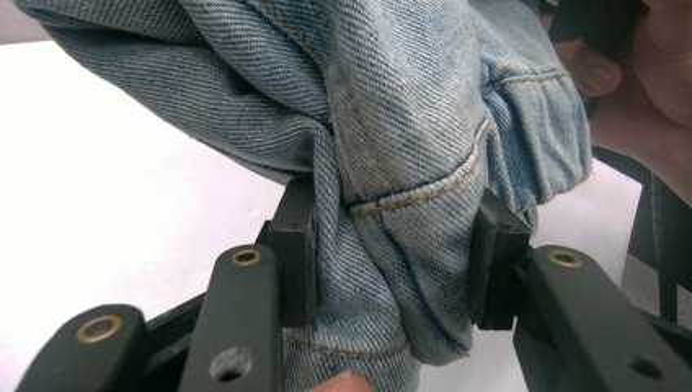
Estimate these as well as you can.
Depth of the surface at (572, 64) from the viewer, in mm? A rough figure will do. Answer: 184 mm
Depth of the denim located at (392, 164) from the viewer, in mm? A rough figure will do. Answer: 73 mm
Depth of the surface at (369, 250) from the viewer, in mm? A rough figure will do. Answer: 83 mm
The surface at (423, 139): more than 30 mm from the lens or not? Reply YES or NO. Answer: YES
